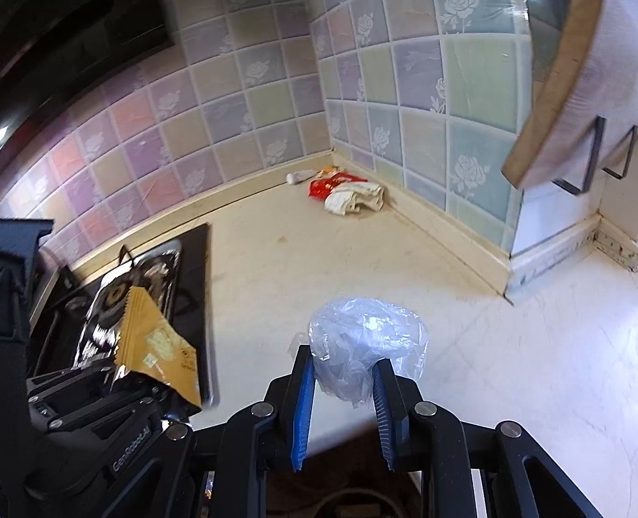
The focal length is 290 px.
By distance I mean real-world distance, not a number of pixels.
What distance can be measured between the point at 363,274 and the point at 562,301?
233 millimetres

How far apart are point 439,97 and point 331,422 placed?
1.171 feet

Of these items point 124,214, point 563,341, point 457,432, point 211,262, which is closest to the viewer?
point 457,432

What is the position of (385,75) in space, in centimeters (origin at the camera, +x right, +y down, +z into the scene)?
(9.1, -27.4, 35.1)

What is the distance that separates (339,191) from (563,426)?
1.370ft

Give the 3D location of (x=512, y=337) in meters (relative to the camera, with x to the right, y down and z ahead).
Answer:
(0.179, 0.070, 0.214)

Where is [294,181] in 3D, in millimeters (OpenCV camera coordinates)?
(-50, -155, 561)

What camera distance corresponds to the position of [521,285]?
254 millimetres

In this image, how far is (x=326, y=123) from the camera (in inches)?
23.55

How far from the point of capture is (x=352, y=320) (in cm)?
12.5

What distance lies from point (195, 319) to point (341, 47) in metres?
0.502

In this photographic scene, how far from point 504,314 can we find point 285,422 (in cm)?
25.0

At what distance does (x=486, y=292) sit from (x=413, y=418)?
0.238 meters

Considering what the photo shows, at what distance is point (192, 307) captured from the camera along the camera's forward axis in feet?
1.081

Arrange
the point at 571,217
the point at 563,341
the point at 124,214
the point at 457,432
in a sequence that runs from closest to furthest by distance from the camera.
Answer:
the point at 457,432 → the point at 563,341 → the point at 571,217 → the point at 124,214

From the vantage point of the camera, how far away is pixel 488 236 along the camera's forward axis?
11.27 inches

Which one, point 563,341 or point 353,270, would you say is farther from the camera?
point 353,270

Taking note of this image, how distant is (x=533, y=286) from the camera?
0.247 metres

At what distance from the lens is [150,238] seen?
578mm

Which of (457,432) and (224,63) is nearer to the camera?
(457,432)

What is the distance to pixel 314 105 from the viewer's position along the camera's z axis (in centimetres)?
56.9

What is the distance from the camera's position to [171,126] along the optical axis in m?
0.501
